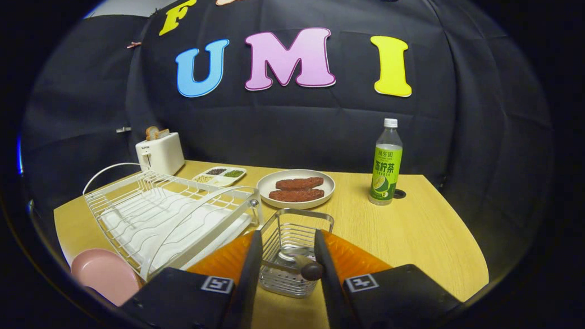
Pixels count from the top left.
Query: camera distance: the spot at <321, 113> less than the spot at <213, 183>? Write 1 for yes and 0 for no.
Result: 0
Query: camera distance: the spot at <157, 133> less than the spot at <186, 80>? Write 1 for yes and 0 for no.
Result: 1
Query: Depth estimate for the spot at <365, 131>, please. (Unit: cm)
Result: 62.1 centimetres
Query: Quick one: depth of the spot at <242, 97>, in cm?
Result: 65.3 centimetres
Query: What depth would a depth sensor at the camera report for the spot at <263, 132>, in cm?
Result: 68.8 centimetres
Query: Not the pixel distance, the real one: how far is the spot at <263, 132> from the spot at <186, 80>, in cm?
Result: 48.6 centimetres
